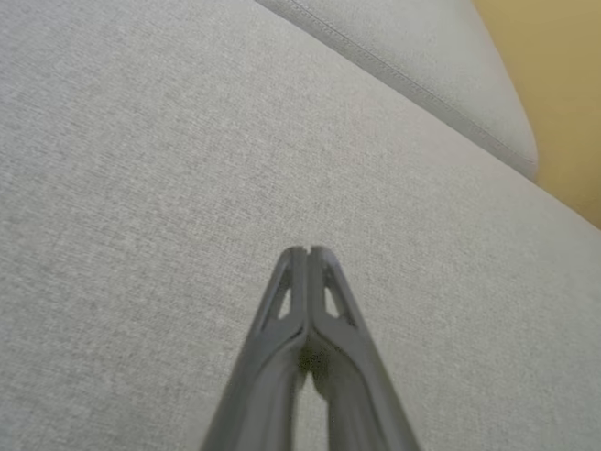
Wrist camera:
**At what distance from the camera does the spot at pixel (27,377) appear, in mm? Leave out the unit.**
143

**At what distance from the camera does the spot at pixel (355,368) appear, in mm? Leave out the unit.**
71

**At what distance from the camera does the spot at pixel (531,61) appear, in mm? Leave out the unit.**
917

